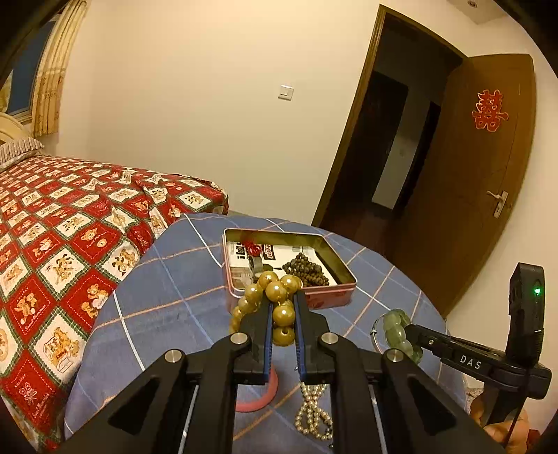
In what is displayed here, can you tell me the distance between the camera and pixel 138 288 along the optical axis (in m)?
0.24

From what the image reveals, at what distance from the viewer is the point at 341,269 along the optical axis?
0.37m

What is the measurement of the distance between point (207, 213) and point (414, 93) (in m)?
3.51

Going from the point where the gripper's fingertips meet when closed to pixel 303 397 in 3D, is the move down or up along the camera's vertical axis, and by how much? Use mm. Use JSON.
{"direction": "down", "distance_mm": 139}

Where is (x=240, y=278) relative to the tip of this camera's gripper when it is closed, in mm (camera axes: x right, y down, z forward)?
(-65, 26, 203)

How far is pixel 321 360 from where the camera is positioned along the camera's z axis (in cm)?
6.8

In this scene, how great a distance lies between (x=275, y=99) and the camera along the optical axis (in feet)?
3.96

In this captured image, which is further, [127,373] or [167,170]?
[167,170]

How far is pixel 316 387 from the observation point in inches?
7.84

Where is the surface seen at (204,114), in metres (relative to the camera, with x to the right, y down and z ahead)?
(-0.544, -0.898, 1.263)

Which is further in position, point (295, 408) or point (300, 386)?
point (300, 386)

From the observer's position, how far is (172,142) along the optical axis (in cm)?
136.5

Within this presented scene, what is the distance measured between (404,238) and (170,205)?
69.99 inches

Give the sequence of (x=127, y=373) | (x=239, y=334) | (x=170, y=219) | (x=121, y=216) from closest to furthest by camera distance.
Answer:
(x=239, y=334), (x=127, y=373), (x=121, y=216), (x=170, y=219)

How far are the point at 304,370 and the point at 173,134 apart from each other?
68.23 inches

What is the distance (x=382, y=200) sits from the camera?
10.314 feet

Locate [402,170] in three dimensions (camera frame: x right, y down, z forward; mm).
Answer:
(1909, -1101, 2846)

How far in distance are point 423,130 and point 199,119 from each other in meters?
3.13

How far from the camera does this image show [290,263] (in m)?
0.38

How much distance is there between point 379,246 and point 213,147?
187.0 cm

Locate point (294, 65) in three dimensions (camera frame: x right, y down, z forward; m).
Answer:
(0.091, -1.158, 1.074)

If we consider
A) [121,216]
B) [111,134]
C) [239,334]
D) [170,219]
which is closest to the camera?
[239,334]

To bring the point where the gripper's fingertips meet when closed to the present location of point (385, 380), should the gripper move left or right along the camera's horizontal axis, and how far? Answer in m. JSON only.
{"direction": "right", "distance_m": 0.036}

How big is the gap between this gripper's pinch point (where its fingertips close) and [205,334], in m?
0.16

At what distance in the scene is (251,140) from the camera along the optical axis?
1.35 metres

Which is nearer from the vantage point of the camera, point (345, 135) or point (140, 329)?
point (140, 329)

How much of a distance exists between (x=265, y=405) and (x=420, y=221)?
5.641ft
